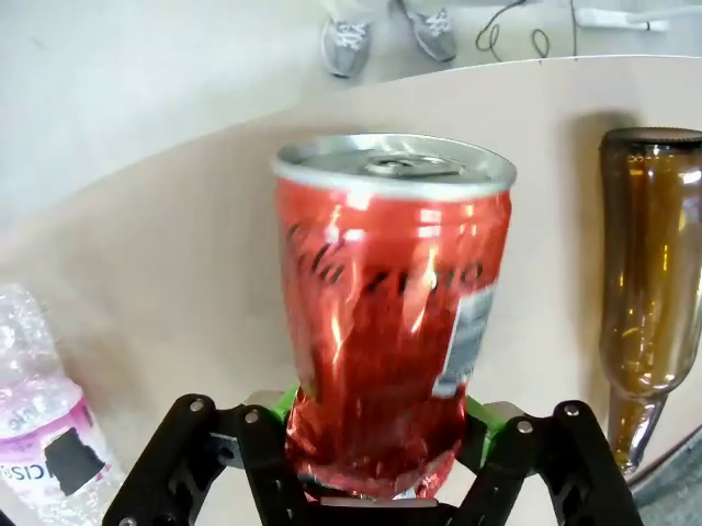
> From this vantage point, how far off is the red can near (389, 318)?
3.2 in
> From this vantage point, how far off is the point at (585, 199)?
6.0 in
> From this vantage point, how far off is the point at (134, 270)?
5.4 in
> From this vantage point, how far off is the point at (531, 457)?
3.4 in
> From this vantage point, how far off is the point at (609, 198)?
5.6 in
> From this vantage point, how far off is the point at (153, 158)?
4.9 in
